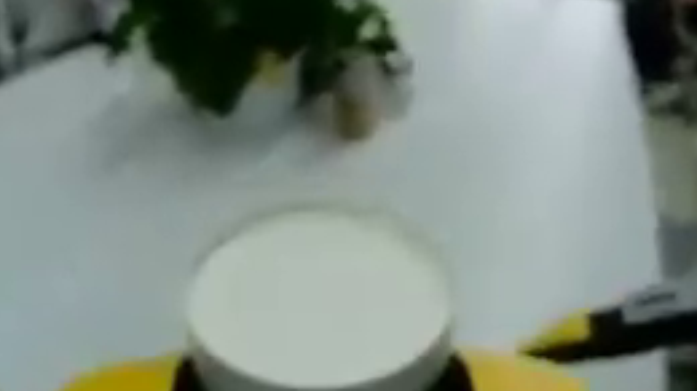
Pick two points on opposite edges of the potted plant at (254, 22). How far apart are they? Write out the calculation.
Physical size ≈ 37.6 cm
Opposite edges: (127, 9), (394, 38)
Apparent size = sqrt((394 - 127)^2 + (38 - 9)^2) = 269 px
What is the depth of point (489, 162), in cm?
73.3
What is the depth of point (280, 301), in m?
0.10
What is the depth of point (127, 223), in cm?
63.6
